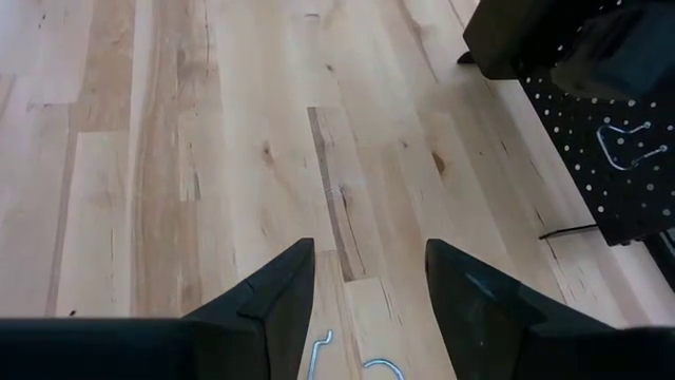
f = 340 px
**Question:** What depth does the camera see the silver hook at [603, 147] at?
**Answer:** 34.3 cm.

**Question:** Find the depth of point [630, 204].
**Answer:** 32.4 cm.

**Question:** I want to know how far point [525, 298] is from the camera.
**Answer:** 6.7 cm.

**Question:** Is point [634, 278] less than 56 cm away from where the picture was taken?
**Answer:** Yes.

**Question:** does point [416, 88] sit closer to the lens than point [82, 242] does
**Answer:** No.

**Question:** I need the actual distance from the silver hook at [603, 147] to point [72, 26], not the on-screen one.
**Answer:** 57.7 cm.

**Question:** Point [153, 308] — depth?
**Answer:** 26.4 cm.

